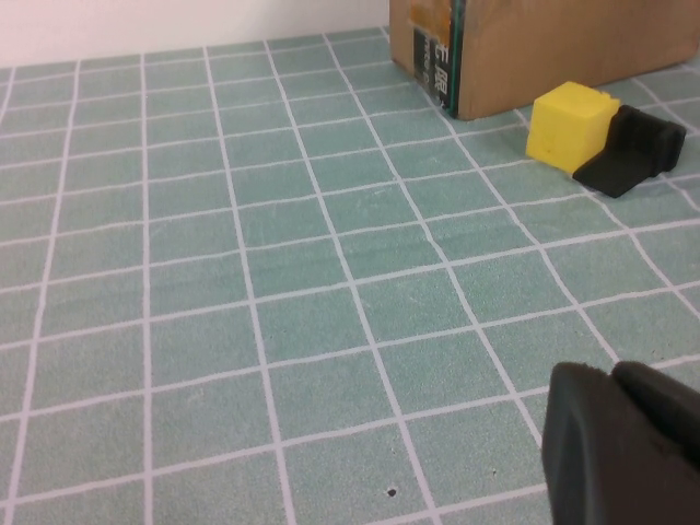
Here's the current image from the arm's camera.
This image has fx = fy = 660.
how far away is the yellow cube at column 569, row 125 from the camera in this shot Approx. 0.382 m.
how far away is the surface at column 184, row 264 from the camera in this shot Approx. 0.353 m.
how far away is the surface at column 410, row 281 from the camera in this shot Approx. 0.329 m.
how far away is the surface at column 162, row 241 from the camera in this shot Approx. 0.370 m.
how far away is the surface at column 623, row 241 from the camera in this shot Approx. 0.342 m.
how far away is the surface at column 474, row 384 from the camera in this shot Approx. 0.277 m.
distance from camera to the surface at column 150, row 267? Approx. 0.352 m.
